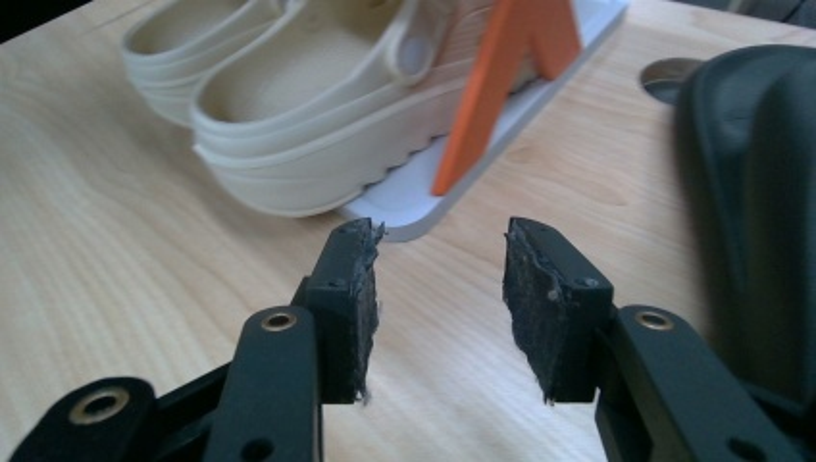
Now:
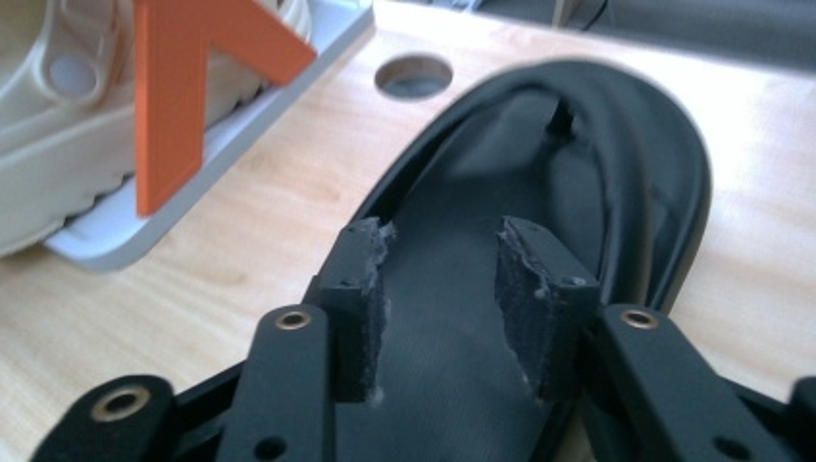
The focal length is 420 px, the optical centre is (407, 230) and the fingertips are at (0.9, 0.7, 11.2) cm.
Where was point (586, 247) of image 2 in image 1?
out of view
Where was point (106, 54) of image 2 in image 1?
[440, 37]
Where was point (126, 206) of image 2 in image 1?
[414, 183]
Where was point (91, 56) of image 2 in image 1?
[429, 38]
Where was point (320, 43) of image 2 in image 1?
[586, 37]
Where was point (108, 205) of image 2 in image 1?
[397, 179]
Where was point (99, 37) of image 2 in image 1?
[439, 20]
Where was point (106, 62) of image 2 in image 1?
[438, 44]
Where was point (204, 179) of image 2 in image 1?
[481, 166]
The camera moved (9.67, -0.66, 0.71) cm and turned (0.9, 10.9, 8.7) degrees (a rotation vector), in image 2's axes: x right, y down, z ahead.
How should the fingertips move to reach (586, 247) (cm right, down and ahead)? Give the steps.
Same point in image 1: out of view, so can't triangulate
Depth ≈ 17.3 cm
Right of the camera = (x − centre x) × depth ÷ focal length = (586 − 407) × 17.3 ÷ 420 = 7.4 cm
Down from the camera = (y − centre y) × depth ÷ focal length = (247 − 230) × 17.3 ÷ 420 = 0.7 cm
From the fingertips = (right, down, depth) − fingertips = (7.4, 0.7, 17.3) − (0.9, 0.7, 11.2) = (6.5, 0.0, 6.1) cm
Between the fingers? no
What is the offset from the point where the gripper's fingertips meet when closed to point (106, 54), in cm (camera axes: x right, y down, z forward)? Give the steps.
Same point in image 1: (440, 37)
Lens distortion: small
Without the rotation = (440, 37) rotated by (-0.9, -10.9, -8.7) degrees = (331, 46)
Parallax in x = 331 − 106 = 225 px
Pixels from centre = 331 − 407 = -76 px
Depth = (focal length × move right − pixels from centre × move ahead) ÷ parallax = (420 × 9.67 − (-76) × 0.71) ÷ 225 = (4061.4 − (-53.96)) ÷ 225 = 4115.36 ÷ 225 = 18.3 cm
Right of the camera ≈ -13.2 cm
Down from the camera ≈ -7.8 cm
From the fingertips = (right, down, depth) − fingertips = (-13.2, -7.8, 18.3) − (0.9, 0.7, 11.2) = (-14.1, -8.5, 7.1) cm
Between the fingers? no
